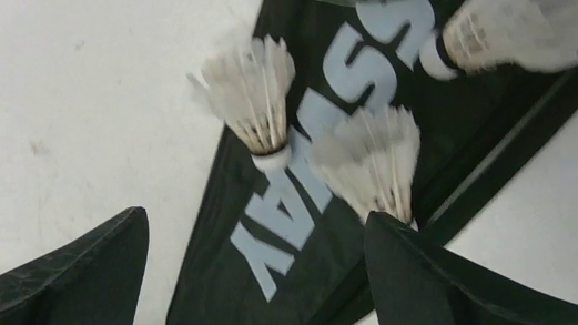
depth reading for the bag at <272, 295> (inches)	14
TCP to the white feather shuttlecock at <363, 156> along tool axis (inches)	4
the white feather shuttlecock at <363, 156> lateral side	right
